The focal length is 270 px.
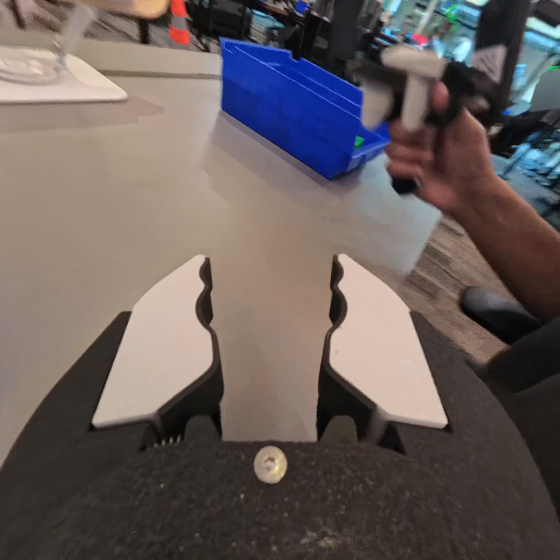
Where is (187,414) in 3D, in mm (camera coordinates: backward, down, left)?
(-67, 33, 23)

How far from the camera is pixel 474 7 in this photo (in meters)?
4.671

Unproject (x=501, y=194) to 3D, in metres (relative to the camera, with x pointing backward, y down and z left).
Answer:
(-0.319, -0.100, -0.256)

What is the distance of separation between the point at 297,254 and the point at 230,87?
373mm

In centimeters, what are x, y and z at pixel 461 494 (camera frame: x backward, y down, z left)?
(-4.9, 3.8, -3.2)

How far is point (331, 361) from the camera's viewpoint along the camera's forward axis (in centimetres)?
7.3

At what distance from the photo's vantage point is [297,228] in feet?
1.103

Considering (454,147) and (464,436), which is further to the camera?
(454,147)

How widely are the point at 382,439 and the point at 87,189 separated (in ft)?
1.048

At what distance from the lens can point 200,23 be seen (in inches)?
96.95

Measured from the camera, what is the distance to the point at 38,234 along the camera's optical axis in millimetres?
214

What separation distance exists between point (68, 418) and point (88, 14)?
1.656ft

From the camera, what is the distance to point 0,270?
7.31 inches

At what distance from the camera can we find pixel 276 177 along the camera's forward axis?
406mm

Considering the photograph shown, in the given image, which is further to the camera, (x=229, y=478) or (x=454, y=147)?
(x=454, y=147)

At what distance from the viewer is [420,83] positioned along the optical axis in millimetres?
256

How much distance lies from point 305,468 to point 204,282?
77 millimetres

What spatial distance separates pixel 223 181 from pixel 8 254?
23.0cm

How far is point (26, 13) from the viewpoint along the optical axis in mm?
1573

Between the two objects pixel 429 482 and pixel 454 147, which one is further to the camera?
pixel 454 147

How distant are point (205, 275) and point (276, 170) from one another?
35.2 centimetres
